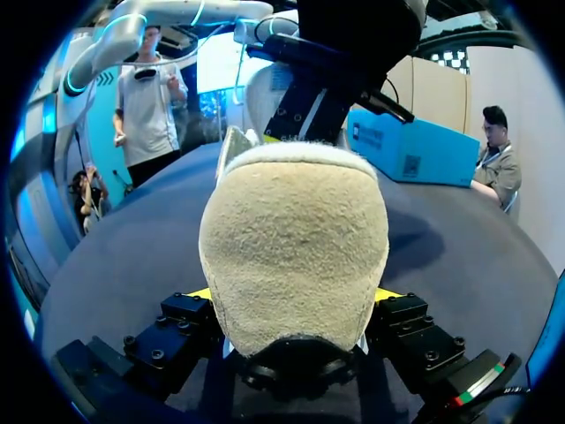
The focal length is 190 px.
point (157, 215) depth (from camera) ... 9.8 inches
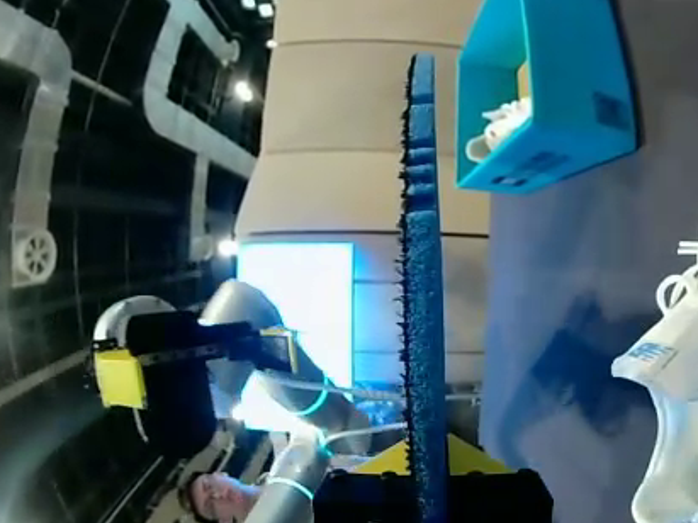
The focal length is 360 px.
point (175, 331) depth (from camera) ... 10.1 inches
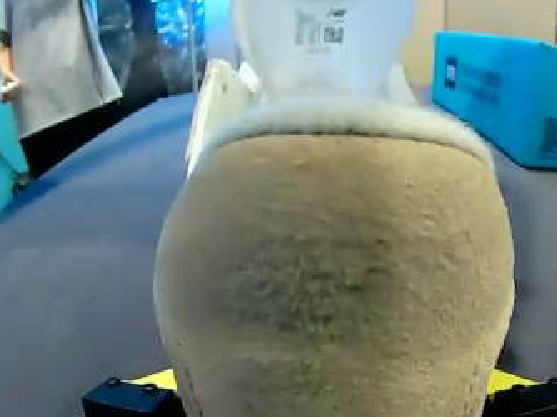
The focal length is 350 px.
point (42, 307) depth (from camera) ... 7.6 inches
